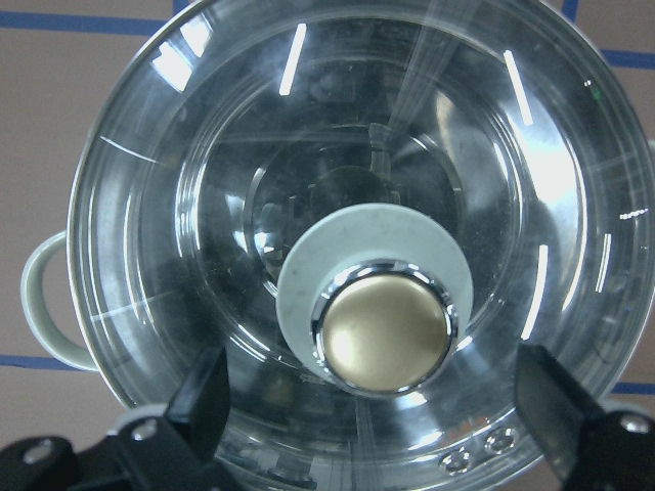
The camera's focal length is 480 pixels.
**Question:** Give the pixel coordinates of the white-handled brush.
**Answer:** White-handled brush not found.

